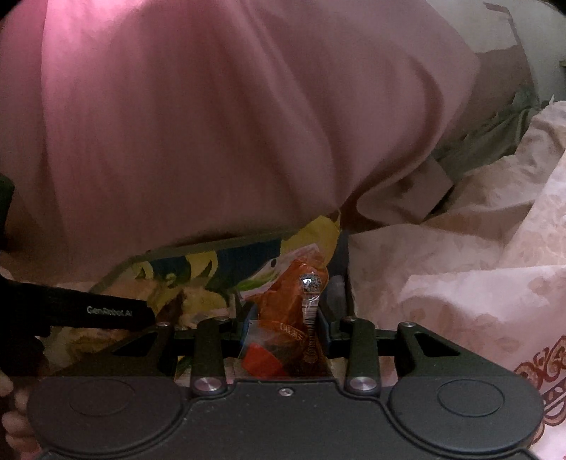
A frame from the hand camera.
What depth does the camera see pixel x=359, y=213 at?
I'd say 35.3 centimeters.
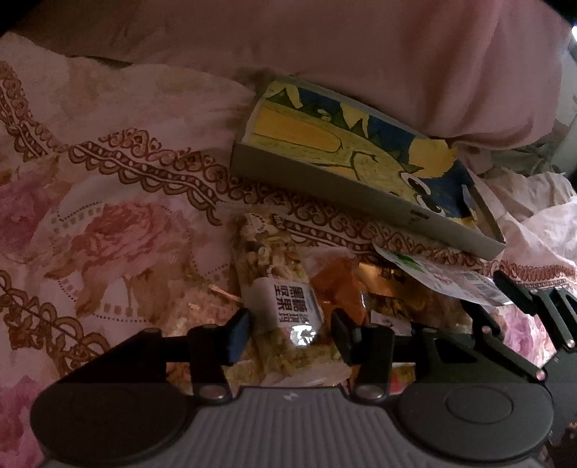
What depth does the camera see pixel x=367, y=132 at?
I'd say 39.8 centimeters.
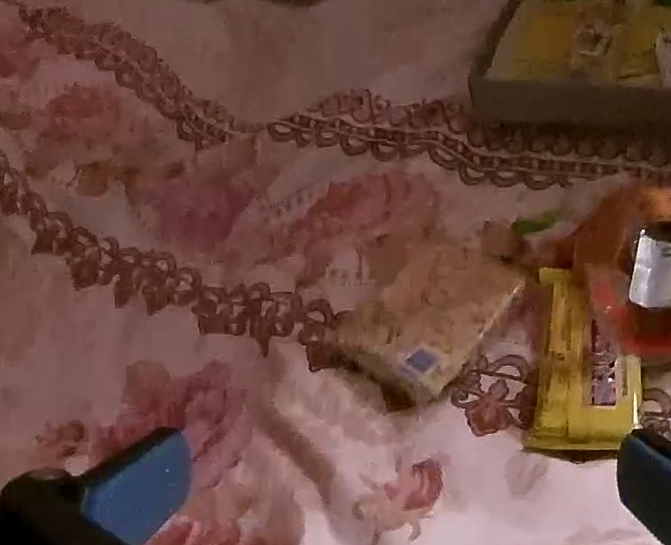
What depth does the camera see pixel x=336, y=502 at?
I'd say 30.8 centimeters.
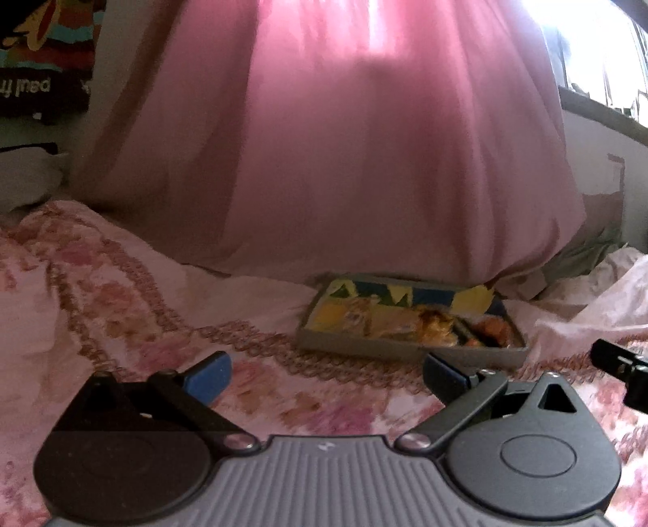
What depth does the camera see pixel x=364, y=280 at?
I'd say 65.2 centimeters.
